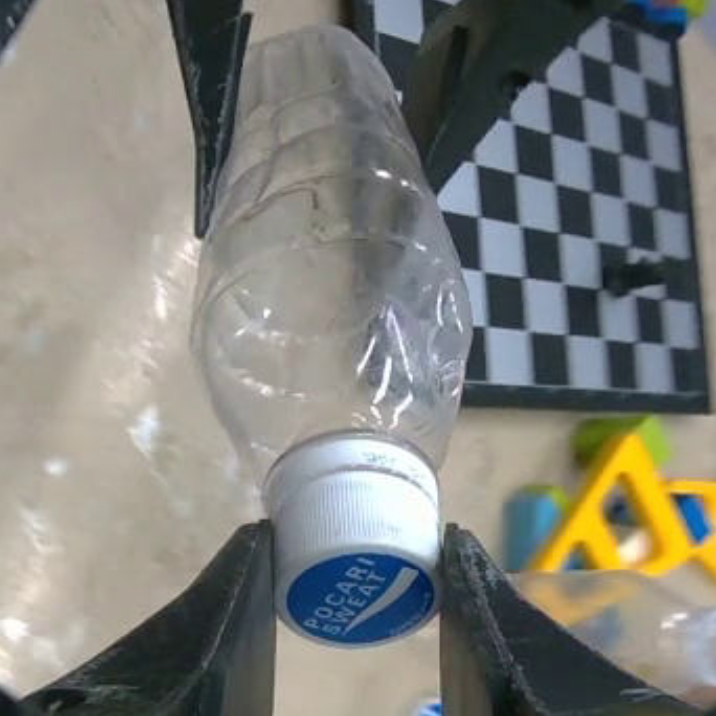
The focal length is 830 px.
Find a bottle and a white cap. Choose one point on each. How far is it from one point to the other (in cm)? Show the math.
Bottle: pixel (331, 336), depth: about 16.3 cm
White cap: pixel (354, 499), depth: about 14.0 cm
Difference in the image plane: about 3.1 cm
Depth difference = 16.3 - 14.0 = 2.3 cm
Distance = sqrt(difference in the image plane^2 + depth difference^2) = sqrt(3.1^2 + 2.3^2) = 3.9 cm
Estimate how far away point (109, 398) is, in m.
0.406
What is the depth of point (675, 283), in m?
0.627
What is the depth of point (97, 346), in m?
0.405
